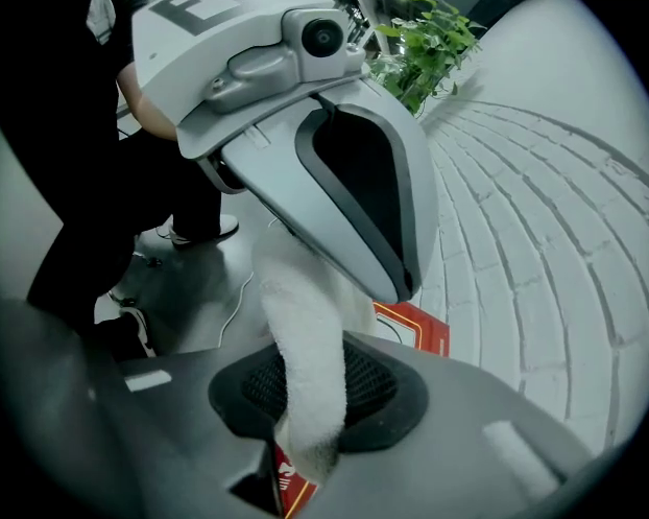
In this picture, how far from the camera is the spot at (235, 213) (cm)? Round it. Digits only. 75
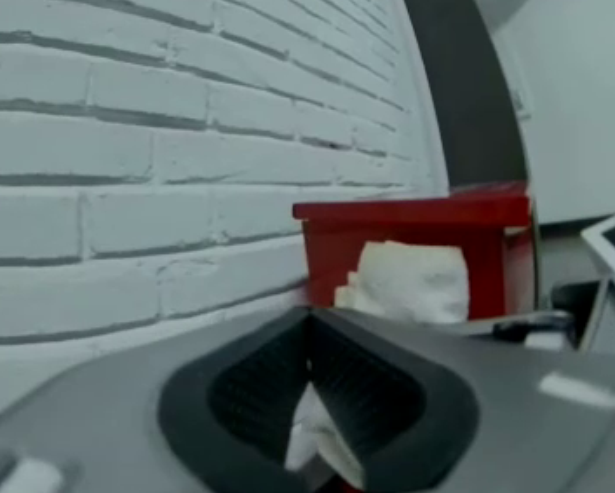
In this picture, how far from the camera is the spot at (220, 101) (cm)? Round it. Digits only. 25
